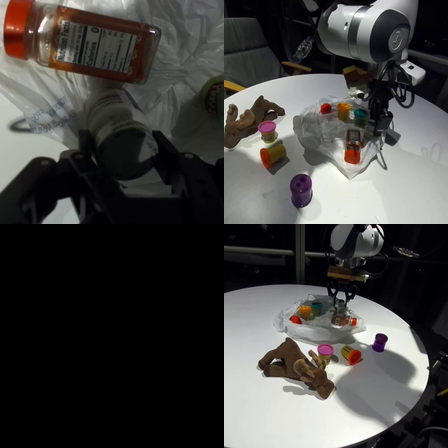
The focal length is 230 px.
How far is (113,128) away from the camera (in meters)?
0.142

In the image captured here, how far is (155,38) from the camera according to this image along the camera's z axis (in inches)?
6.35

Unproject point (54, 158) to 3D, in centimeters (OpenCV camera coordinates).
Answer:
(-6.1, 5.0, 24.0)

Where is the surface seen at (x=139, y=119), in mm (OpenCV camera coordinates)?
(17, 5, 152)

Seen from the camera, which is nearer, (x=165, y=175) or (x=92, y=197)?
(x=92, y=197)

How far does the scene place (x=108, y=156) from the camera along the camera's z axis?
0.465 feet

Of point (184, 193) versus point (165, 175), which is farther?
point (165, 175)

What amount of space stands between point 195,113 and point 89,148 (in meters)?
0.135

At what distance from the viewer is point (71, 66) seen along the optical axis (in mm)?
160

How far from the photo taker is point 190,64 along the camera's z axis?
21.3 cm

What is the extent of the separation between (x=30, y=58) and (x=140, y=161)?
4.25 inches

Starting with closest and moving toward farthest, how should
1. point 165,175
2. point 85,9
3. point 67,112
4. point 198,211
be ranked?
point 198,211 → point 165,175 → point 85,9 → point 67,112

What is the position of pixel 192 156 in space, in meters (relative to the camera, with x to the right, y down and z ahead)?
(0.044, 0.024, 0.133)

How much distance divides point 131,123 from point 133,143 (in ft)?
0.040

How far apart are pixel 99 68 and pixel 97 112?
3.2 centimetres

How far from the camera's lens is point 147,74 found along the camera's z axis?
172 millimetres

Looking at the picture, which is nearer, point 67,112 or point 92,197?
point 92,197

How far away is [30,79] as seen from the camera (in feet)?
0.647

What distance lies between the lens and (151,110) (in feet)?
0.731

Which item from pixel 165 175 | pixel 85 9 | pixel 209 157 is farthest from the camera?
pixel 209 157

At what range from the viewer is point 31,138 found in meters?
0.227

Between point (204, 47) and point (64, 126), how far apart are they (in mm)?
142

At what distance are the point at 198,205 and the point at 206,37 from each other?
0.520ft
